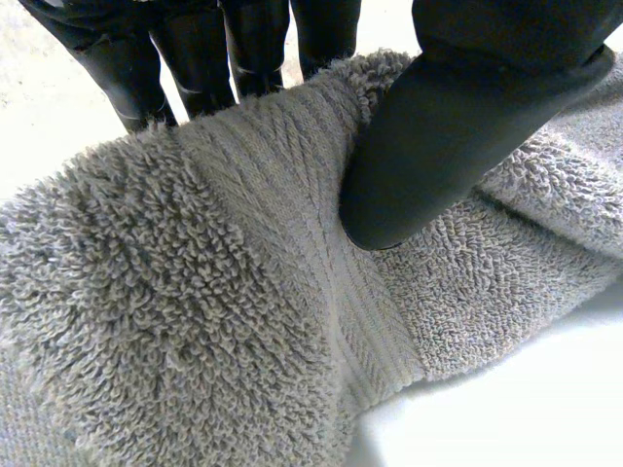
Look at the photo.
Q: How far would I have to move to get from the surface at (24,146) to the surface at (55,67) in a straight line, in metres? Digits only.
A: 0.126
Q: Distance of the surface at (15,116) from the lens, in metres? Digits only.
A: 0.551
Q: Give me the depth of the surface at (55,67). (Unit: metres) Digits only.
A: 0.549
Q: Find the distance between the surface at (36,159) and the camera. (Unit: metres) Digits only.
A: 0.579
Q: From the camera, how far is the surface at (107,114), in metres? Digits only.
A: 0.594
